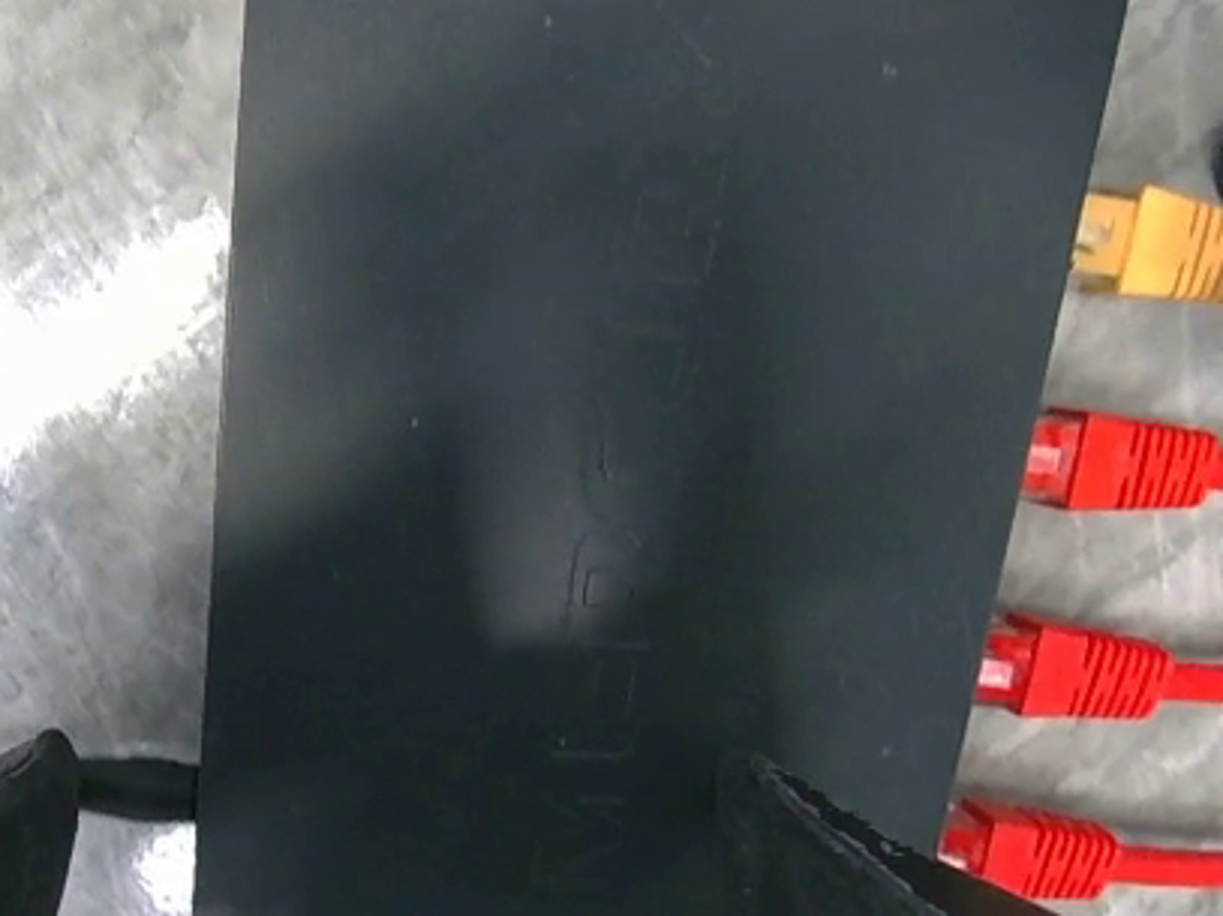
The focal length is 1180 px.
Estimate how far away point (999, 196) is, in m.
0.137
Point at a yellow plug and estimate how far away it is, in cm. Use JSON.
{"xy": [1152, 244], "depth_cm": 14.8}
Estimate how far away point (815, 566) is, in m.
0.146
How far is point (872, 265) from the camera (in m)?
0.137
